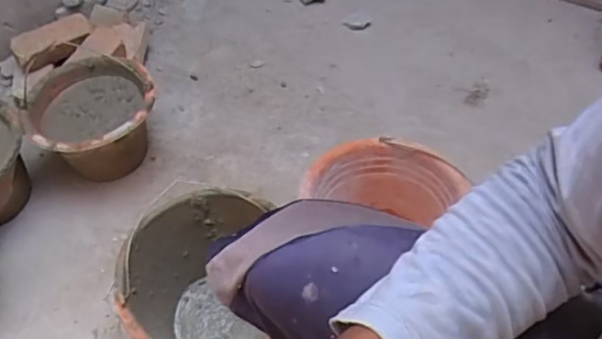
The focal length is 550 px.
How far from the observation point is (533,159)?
0.371 metres

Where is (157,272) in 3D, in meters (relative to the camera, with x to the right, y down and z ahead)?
(-0.213, 0.152, 0.809)

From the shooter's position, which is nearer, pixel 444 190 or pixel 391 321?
pixel 391 321

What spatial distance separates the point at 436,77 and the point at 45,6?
3.218ft

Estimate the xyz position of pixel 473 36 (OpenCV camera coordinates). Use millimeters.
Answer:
(433, -334, 1400)

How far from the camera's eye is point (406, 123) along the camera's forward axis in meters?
1.227

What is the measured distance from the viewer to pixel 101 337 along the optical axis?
0.882m

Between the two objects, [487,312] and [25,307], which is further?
[25,307]

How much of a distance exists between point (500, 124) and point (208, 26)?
77.6 cm

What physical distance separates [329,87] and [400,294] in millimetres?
987

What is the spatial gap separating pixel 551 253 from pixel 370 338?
133 mm

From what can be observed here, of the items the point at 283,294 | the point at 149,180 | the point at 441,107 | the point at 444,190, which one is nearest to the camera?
the point at 283,294

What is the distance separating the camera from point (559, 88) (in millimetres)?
1269

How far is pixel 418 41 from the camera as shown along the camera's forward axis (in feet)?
4.610

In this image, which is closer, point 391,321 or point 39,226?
point 391,321

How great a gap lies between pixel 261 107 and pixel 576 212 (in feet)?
3.183

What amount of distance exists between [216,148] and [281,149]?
0.139 m

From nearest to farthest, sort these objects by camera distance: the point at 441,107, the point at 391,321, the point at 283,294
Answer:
the point at 391,321, the point at 283,294, the point at 441,107

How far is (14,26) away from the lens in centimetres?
132.3

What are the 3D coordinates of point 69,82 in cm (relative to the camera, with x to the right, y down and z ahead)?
(-47.6, -17.9, 111.6)

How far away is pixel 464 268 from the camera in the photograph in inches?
13.23

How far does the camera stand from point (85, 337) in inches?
34.70

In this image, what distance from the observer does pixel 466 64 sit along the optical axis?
1339 millimetres
